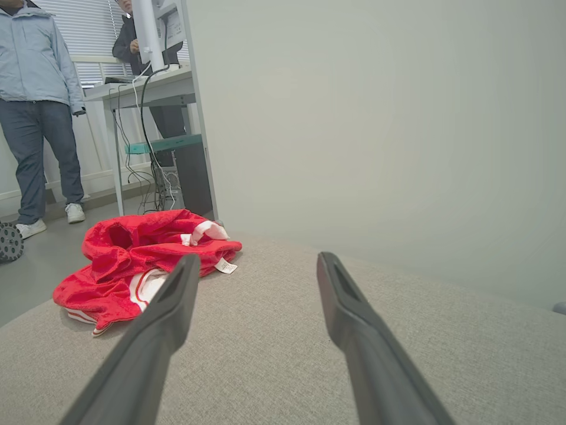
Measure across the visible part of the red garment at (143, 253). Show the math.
Real size ≈ 23.3 cm
Edges: (58, 304), (204, 218)
Apparent size = √((204 − 58)² + (304 − 218)²) = 169 px
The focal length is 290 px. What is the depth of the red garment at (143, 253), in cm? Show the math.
Depth = focal length × real size ÷ apparent size = 290 × 23.3 ÷ 169 = 40.0 cm
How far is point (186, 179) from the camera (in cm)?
181.3
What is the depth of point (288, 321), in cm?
31.8
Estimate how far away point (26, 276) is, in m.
1.456
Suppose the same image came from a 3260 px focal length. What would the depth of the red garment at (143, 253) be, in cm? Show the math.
Depth = focal length × real size ÷ apparent size = 3260 × 23.3 ÷ 169 = 449.5 cm
